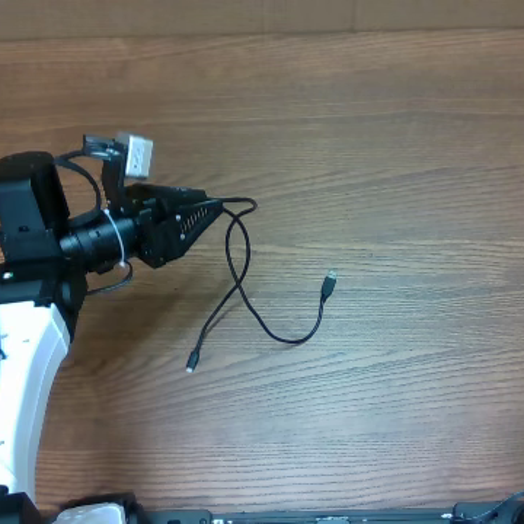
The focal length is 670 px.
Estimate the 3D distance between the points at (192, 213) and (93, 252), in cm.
13.5
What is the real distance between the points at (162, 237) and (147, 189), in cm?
7.0
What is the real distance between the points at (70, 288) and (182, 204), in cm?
15.5
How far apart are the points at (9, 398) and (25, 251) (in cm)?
17.3
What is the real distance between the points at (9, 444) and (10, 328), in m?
0.107
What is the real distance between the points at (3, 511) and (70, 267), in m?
0.242
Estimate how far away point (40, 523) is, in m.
0.429
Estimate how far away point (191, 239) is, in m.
0.694
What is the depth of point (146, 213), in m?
0.641
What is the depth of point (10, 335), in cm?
51.4
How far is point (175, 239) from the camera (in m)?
0.679
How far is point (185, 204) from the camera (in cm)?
68.3
